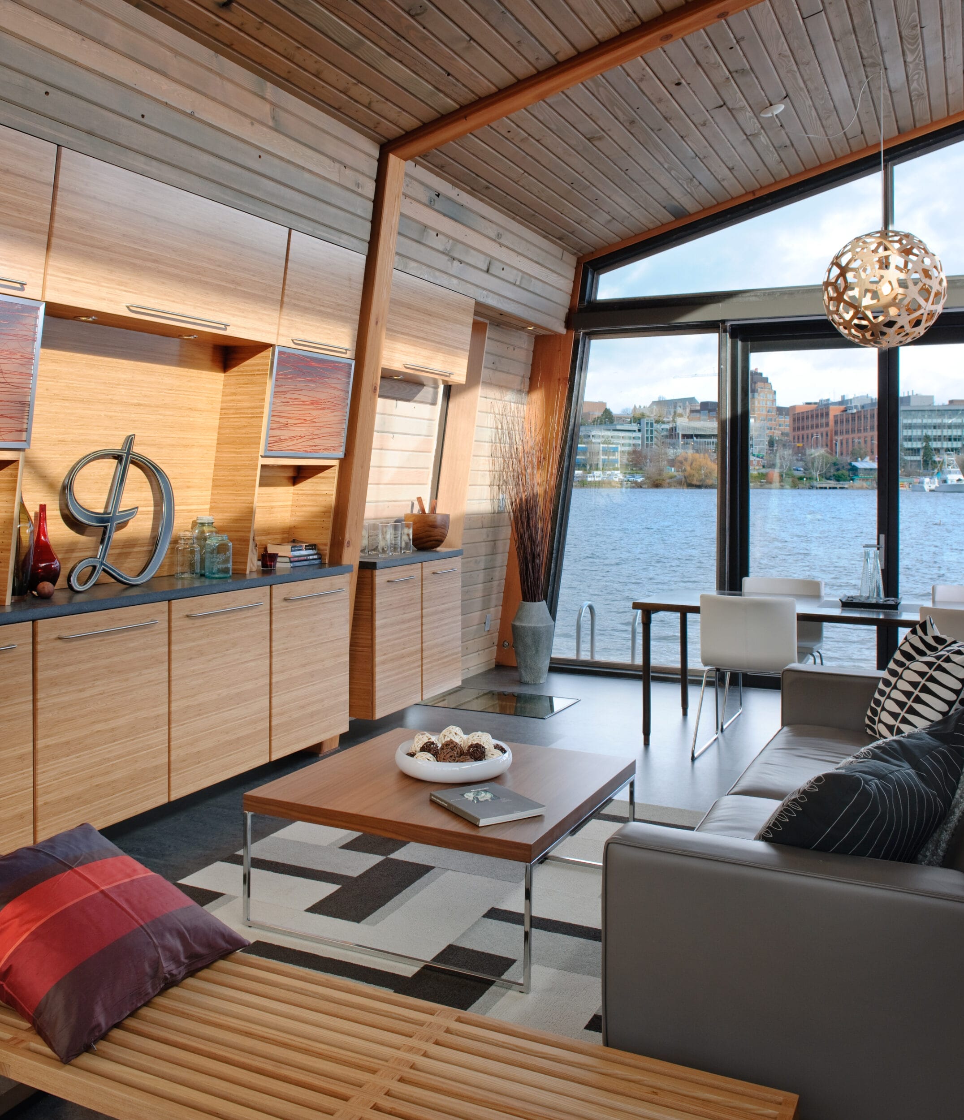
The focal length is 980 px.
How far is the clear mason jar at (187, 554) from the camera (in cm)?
416.4
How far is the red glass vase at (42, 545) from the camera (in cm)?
338.3
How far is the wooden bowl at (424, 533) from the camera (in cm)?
578.1
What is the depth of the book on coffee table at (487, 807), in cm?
256.6
